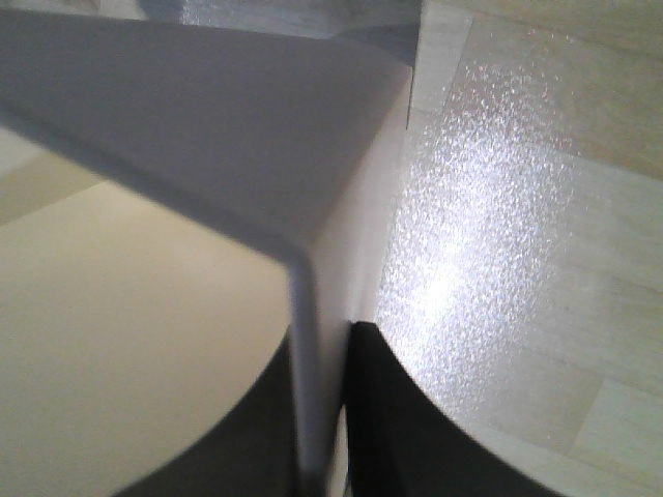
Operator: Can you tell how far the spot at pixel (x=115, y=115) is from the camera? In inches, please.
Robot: 2.9 inches.
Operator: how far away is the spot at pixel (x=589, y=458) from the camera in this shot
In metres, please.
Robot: 0.701 metres.
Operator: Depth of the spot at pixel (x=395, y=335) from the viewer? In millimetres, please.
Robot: 702 millimetres.
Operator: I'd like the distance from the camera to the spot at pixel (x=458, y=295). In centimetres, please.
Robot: 69.5 centimetres.
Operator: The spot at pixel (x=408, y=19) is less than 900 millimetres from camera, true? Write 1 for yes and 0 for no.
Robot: 1
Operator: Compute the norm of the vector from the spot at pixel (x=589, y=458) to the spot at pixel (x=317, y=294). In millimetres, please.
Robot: 787 millimetres.
